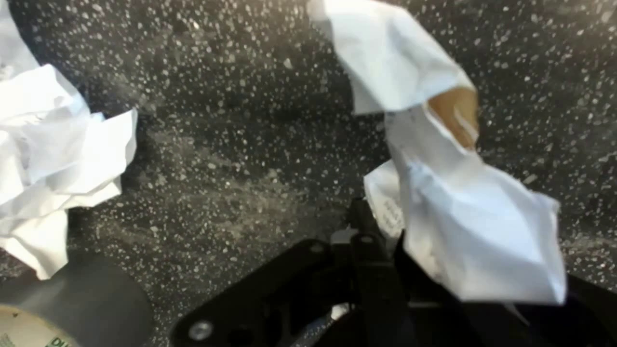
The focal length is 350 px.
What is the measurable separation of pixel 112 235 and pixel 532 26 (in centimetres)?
23.3

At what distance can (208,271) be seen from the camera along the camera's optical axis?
8.14 inches

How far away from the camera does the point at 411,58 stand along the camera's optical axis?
0.299 feet

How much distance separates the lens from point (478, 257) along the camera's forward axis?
3.20 inches

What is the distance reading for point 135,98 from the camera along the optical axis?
172 millimetres

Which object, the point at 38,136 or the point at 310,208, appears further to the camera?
the point at 310,208

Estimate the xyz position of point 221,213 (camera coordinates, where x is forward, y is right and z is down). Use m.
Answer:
(0.189, -0.047, 0.020)

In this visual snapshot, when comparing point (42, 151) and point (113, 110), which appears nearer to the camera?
point (42, 151)

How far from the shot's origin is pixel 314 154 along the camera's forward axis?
0.547 feet

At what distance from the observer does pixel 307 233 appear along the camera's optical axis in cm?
18.5

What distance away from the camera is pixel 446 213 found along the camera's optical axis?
0.084 meters

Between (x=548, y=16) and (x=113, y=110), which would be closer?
(x=548, y=16)

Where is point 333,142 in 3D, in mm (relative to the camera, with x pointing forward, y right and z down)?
(163, 11, -15)

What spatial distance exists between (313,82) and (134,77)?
86mm

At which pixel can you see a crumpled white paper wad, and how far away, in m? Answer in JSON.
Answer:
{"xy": [472, 227], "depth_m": 0.081}

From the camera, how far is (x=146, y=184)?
0.191 metres

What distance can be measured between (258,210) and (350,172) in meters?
0.053

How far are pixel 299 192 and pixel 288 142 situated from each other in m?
0.026
